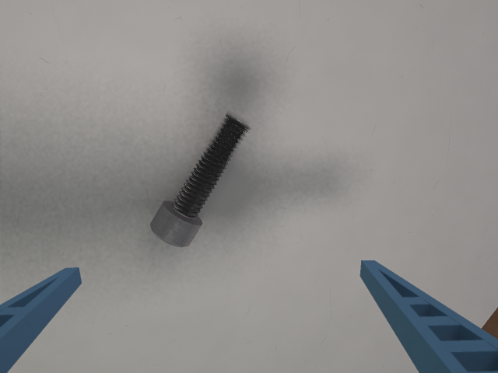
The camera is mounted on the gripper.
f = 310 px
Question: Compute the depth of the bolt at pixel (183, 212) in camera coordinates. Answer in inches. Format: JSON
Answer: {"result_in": 8.1}

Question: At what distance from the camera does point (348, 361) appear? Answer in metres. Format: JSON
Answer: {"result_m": 0.326}

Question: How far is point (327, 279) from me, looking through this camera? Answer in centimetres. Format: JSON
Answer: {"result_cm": 28.7}

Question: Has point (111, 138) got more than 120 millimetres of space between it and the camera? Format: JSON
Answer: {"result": true}

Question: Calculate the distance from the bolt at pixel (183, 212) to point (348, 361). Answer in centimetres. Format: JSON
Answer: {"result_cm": 25.4}

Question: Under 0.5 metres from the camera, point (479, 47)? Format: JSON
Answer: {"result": true}

